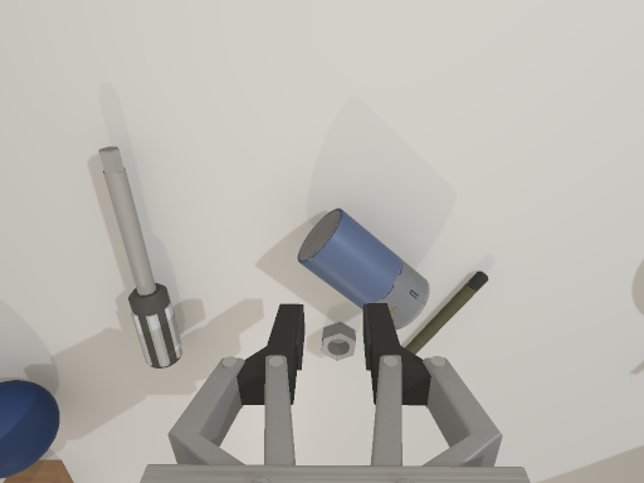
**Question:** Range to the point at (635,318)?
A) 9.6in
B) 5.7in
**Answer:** A)

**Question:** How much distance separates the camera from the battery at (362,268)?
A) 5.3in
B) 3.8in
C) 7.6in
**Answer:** C)

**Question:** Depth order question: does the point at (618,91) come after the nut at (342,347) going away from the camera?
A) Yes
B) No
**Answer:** B)

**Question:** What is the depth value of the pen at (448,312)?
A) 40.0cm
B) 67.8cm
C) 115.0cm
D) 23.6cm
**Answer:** D)

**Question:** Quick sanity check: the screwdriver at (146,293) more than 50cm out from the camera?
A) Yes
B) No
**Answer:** B)

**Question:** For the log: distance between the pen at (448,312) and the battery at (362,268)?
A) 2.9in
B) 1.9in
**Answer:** A)

